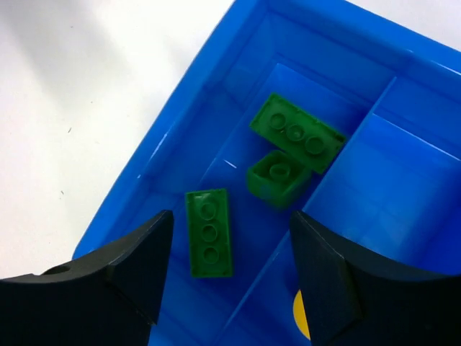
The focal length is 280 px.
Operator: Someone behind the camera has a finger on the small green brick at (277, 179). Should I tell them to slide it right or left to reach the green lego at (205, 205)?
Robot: left
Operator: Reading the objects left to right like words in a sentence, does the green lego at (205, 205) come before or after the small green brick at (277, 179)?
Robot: before
